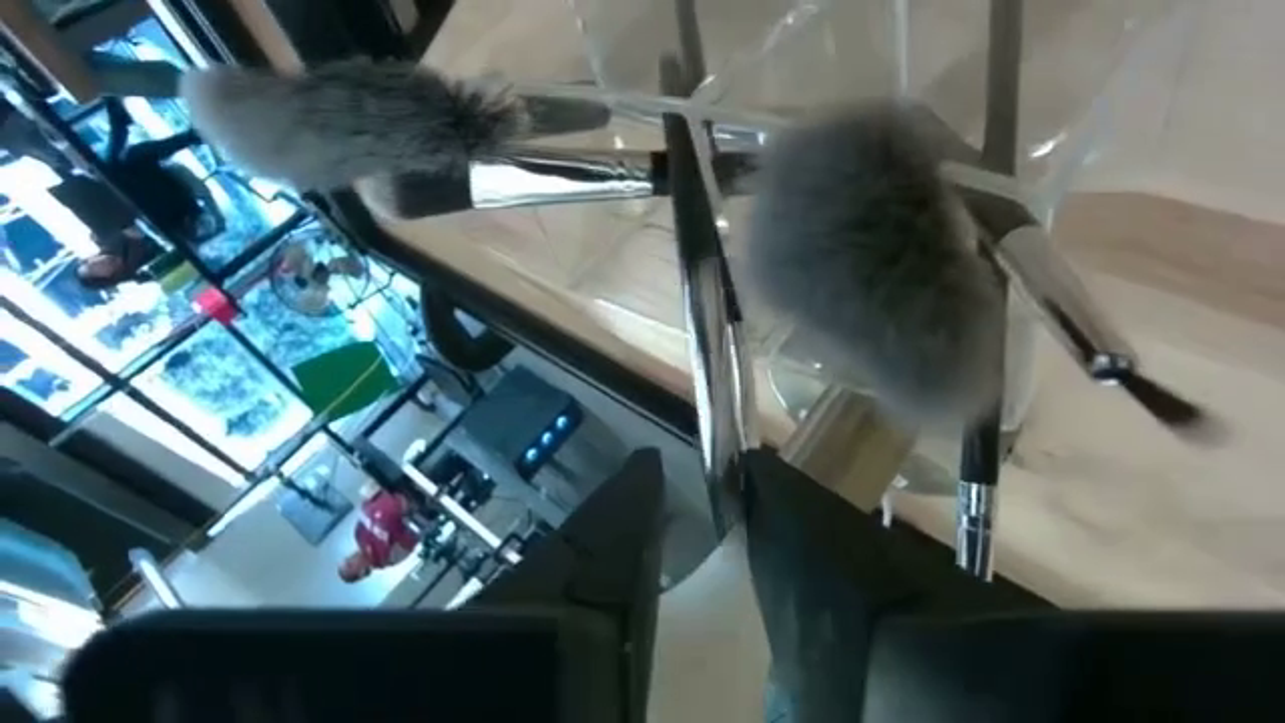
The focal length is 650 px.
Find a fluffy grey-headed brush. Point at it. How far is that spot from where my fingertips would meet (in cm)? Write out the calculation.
Where the fingertips would meet: at (707, 481), depth ≈ 11.0 cm
Fluffy grey-headed brush: at (336, 123), depth ≈ 13.1 cm
Ahead = object depth − fingertip depth = 13.1 − 11.0 = 2.1 cm
Right of the fingertips ≈ -7.3 cm
Down from the fingertips ≈ -6.9 cm
Straight-line distance = √(ahead² + right² + down²) = √(2.1² + (-7.3)² + (-6.9)²) = 10.3 cm
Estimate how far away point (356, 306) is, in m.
4.053
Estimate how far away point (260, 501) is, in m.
4.137
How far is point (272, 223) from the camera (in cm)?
363.6
